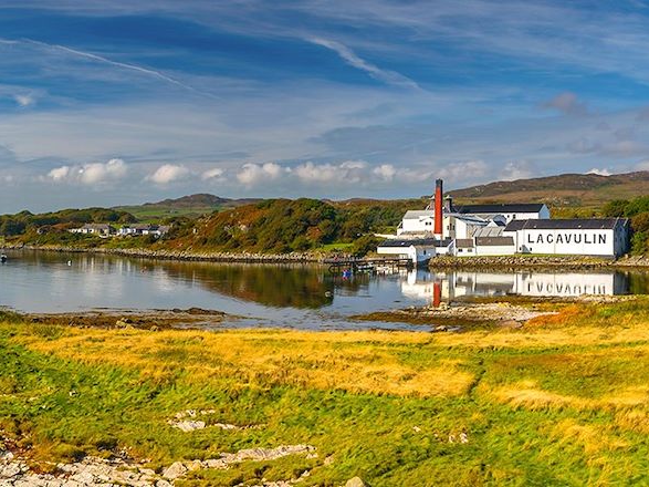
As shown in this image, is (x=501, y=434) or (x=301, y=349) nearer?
(x=501, y=434)

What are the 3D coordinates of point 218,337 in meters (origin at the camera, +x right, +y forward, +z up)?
(-5.72, 39.23, -5.03)

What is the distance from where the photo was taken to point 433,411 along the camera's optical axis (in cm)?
2121

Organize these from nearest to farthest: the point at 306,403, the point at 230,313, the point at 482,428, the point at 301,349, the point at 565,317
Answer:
the point at 482,428, the point at 306,403, the point at 301,349, the point at 565,317, the point at 230,313

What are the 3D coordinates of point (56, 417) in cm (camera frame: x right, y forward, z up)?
(-801, 2157, -522)

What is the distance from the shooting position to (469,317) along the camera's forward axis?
60909 millimetres

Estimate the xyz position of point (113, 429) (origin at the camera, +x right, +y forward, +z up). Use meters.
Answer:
(-5.94, 20.35, -5.24)

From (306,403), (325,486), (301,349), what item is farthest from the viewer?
(301,349)

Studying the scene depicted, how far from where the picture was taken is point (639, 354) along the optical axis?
28624 millimetres

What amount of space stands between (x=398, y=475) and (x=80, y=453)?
8241 millimetres

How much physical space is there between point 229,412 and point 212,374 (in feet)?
12.8

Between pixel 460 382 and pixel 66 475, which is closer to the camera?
pixel 66 475

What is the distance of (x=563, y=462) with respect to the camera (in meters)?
16.4

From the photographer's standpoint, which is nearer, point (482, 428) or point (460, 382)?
point (482, 428)

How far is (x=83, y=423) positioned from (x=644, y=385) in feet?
55.3

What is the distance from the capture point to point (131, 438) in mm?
19565

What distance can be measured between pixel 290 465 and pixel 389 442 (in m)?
2.53

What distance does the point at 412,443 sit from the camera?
17.9 metres

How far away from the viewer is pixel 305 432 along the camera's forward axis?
1980cm

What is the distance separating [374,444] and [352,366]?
31.8ft

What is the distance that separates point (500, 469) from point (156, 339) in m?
24.4

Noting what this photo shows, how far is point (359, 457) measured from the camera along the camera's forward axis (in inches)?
669

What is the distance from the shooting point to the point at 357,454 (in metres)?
17.3
